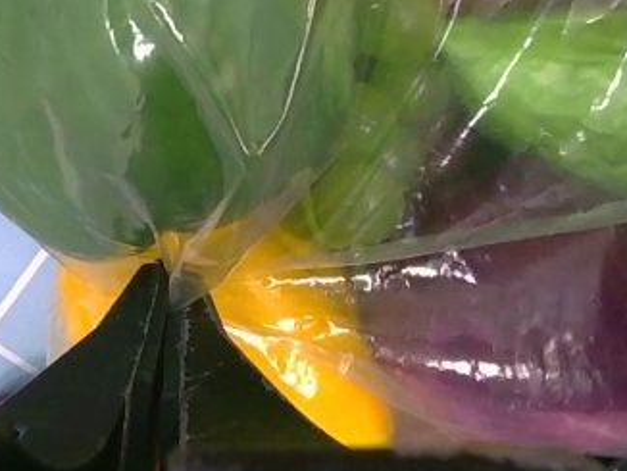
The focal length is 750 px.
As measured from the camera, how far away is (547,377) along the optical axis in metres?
0.197

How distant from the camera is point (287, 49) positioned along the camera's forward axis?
15.8cm

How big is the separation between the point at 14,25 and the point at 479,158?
0.115 metres

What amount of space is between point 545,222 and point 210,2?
10.2 centimetres

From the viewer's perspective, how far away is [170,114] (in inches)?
5.51

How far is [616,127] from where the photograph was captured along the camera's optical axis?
0.181 meters

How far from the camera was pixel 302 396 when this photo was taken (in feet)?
0.561

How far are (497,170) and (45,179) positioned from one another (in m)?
0.109

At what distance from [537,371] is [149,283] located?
11.1cm

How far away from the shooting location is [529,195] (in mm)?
194

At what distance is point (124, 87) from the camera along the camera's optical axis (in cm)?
13.9

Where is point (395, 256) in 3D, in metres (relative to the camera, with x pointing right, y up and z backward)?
(0.020, -0.005, -0.191)

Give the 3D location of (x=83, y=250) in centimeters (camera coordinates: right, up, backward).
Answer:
(-4.8, -0.3, -15.3)

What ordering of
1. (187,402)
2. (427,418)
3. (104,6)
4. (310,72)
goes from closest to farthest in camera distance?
(187,402), (104,6), (310,72), (427,418)

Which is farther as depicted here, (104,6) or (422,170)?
(422,170)

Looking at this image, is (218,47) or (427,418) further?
(427,418)

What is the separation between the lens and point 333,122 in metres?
0.175

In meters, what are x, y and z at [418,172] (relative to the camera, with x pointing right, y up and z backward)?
(0.025, 0.016, -0.191)

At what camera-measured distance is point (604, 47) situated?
17.6cm

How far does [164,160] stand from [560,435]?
0.120 m

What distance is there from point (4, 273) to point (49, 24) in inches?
4.06

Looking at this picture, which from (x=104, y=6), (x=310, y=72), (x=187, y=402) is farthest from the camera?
(x=310, y=72)
